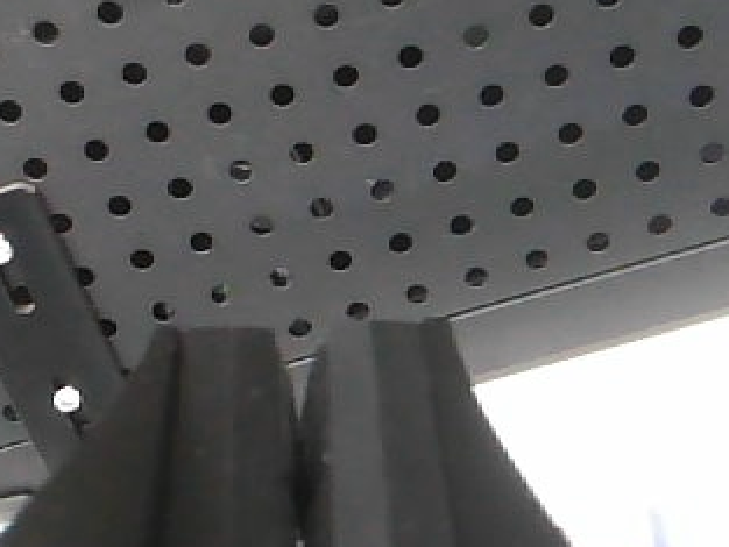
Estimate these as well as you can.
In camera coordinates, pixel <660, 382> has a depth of 314mm.
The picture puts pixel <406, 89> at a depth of 274mm.
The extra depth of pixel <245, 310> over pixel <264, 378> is 201mm.
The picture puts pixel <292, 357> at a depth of 312mm.
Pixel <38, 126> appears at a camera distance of 272mm.
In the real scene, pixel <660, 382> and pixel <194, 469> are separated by 241mm, point to point.
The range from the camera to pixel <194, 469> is 90mm.
